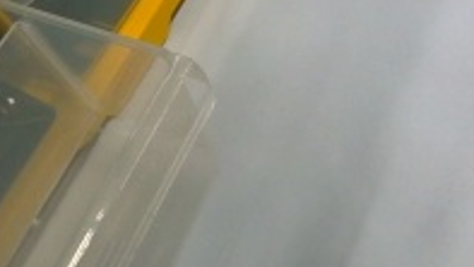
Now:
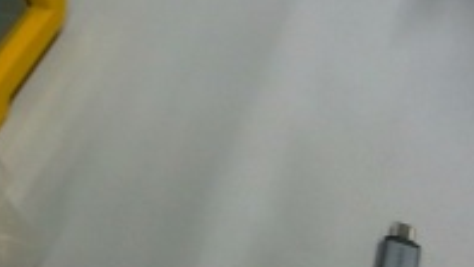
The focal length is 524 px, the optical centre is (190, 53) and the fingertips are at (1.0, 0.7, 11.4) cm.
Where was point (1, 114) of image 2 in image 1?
[164, 31]
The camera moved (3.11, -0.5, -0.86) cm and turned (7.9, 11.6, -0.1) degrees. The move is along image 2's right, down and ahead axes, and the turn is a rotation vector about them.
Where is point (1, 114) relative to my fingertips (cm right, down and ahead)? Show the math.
Same point in image 1: (164, 31)
Lens distortion: small
Corrected for the turn = (164, 31) rotated by (-7.9, -11.6, 0.1) degrees = (55, 104)
Parallax in x = 55 - 1 = 54 px
Pixels from centre = 55 - 190 = -135 px
Depth = (focal length * move right - pixels from centre * move ahead) / parallax = (524 * 3.11 - (-135) * (-0.86)) / 54 = (1629.64 - 116.1) / 54 = 1513.54 / 54 = 28.0 cm
Right of the camera = (x - centre x) * depth / focal length = (1 - 190) * 28.0 / 524 = -10.1 cm
Down from the camera = (y - centre y) * depth / focal length = (114 - 53) * 28.0 / 524 = 3.3 cm
Offset = (right, down, depth) - fingertips = (-10.1, 3.3, 28.0) - (1.0, 0.7, 11.4) = (-11.1, 2.6, 16.6) cm
Between the fingers? no
